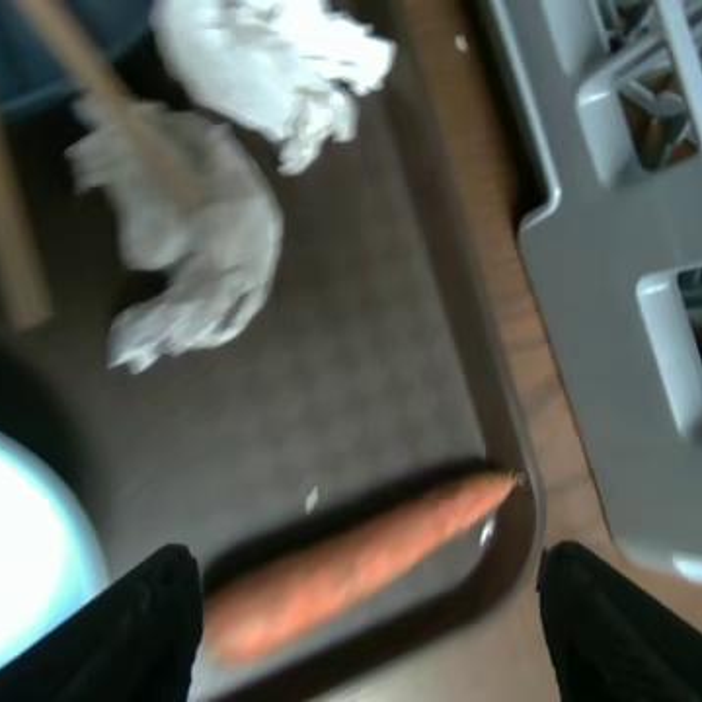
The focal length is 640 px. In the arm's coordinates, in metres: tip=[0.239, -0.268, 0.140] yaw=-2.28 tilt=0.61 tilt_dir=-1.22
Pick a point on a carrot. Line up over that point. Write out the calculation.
Carrot: at (314, 584)
Where the gripper would land: (233, 466)
Offset right in the image ≈ 0.026 m
Offset up in the image ≈ -0.037 m
Image right, in the arm's axes = (cos(yaw), sin(yaw)) = (cos(-2.28), sin(-2.28)) = (-0.651, -0.759)
Image up, in the arm's axes = (-sin(yaw), cos(yaw)) = (0.759, -0.651)
Move = offset right · image right + offset up · image up = 0.026 · (-0.651, -0.759) + (-0.037) · (0.759, -0.651) = (-0.045, 0.004) m
Goal = tip + move = (0.239, -0.268) + (-0.045, 0.004) = (0.194, -0.264) m
Length of the move = √((-0.045)² + 0.004²) = 0.045 m
Lined up already (within 0.02 m)? 0.045 ≥ 0.02, so no
